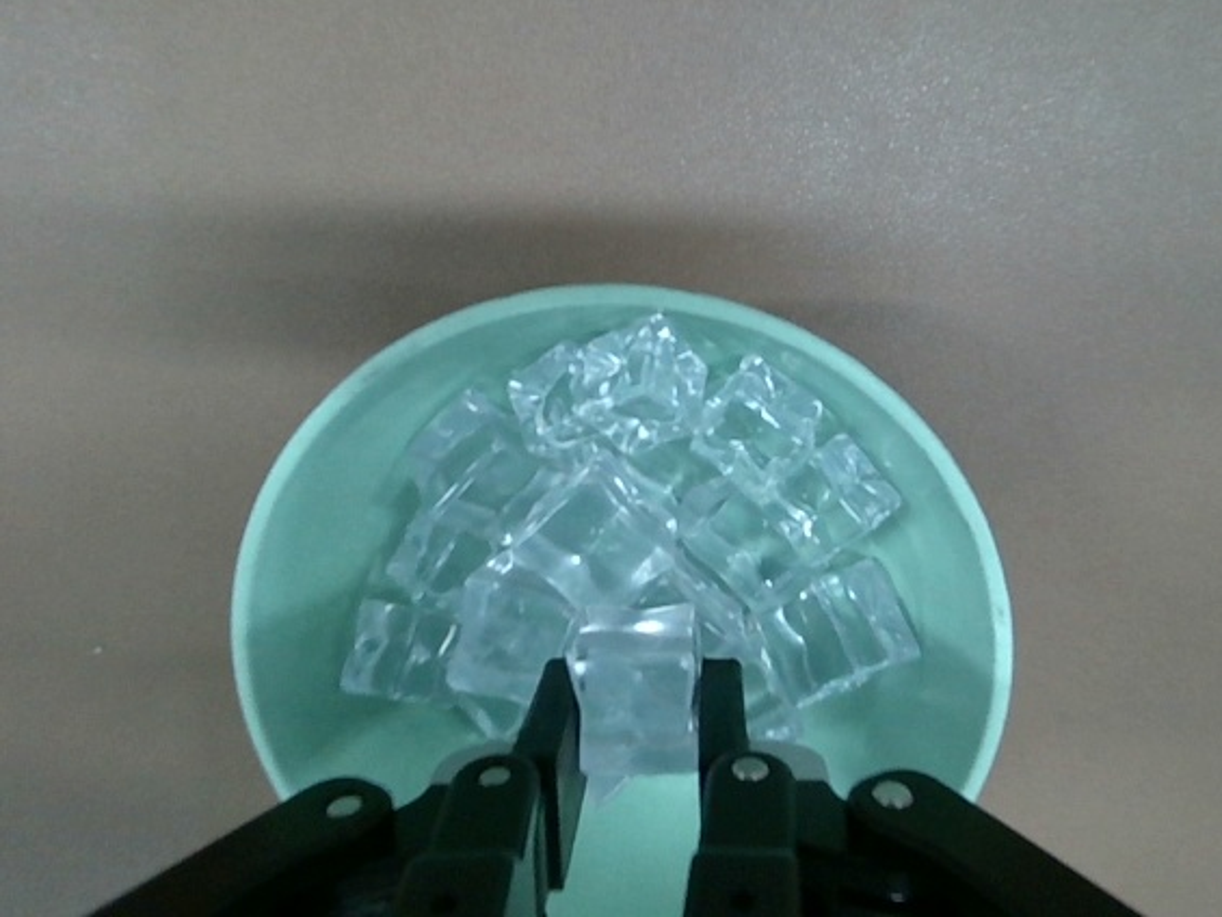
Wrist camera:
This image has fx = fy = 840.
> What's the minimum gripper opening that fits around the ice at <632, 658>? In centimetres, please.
2.0 centimetres
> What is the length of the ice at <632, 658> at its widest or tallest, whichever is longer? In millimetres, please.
28 millimetres
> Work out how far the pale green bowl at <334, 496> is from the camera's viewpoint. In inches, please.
6.0 inches
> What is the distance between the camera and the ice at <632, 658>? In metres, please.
0.147 metres
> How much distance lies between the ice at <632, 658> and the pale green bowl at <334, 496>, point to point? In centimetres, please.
6.2 centimetres
